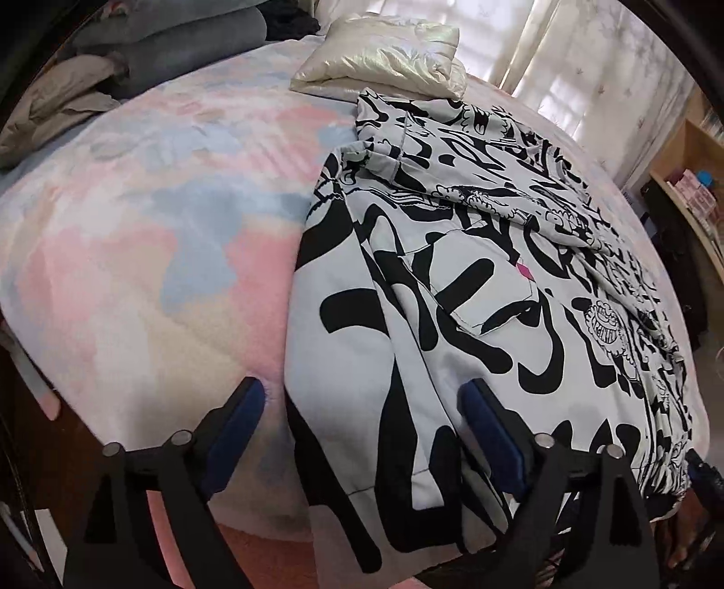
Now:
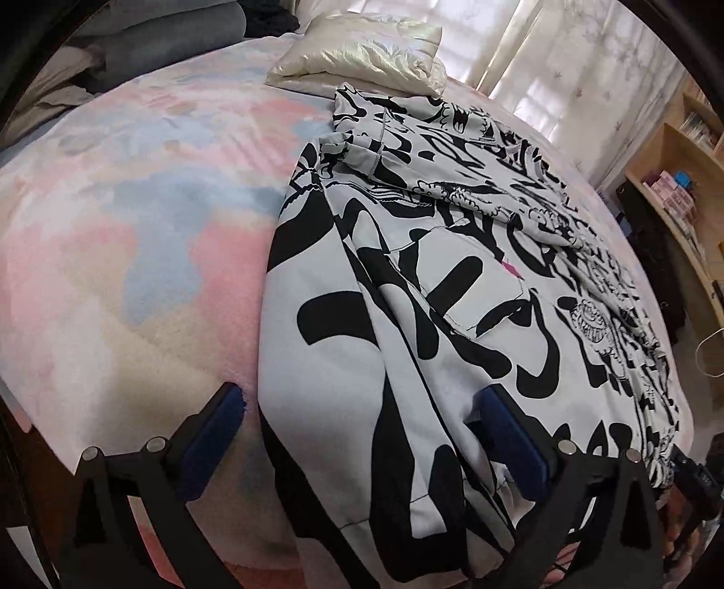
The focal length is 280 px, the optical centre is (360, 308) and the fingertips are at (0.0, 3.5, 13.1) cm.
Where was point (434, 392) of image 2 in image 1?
[436, 380]
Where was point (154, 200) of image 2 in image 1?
[189, 206]
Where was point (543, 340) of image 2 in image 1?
[549, 340]
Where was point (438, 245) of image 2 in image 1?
[452, 248]
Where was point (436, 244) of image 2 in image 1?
[451, 247]
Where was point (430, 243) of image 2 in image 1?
[444, 246]
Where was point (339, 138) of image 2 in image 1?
[360, 147]
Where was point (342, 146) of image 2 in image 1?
[363, 154]
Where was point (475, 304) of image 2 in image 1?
[483, 304]
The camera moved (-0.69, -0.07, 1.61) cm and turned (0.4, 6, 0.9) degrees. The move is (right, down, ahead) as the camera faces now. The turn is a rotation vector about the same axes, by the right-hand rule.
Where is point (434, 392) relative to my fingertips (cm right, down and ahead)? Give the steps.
Match in image 1: (436, 380)
Lens distortion: small
Corrected for the turn = (436, 380) rotated by (-0.4, -6, -0.9) degrees = (406, 379)
Shift in x = 406 - 434 = -28 px
Pixels from centre = 406 - 360 = 46 px
Depth = (focal length * move right - pixels from centre * move ahead) / shift = (280 * (-0.69) - 46 * 1.61) / (-28) = (-193.2 - 74.06) / (-28) = -267.26 / (-28) = 9.5 cm
Right of the camera ≈ 2.7 cm
Down from the camera ≈ 3.0 cm
From the fingertips = (right, down, depth) - fingertips = (2.7, 3.0, 9.5) - (0.0, 3.5, 13.1) = (2.7, -0.5, -3.6) cm
Is that point where the fingertips would close? maybe
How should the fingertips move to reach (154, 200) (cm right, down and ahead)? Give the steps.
Match in image 1: (189, 206)
Lens distortion: too large to triangulate
Depth ≈ 13.6 cm
Right of the camera ≈ -13.5 cm
Down from the camera ≈ -7.1 cm
From the fingertips = (right, down, depth) - fingertips = (-13.5, -7.1, 13.6) - (0.0, 3.5, 13.1) = (-13.5, -10.6, 0.5) cm
Is that point where the fingertips would close? no
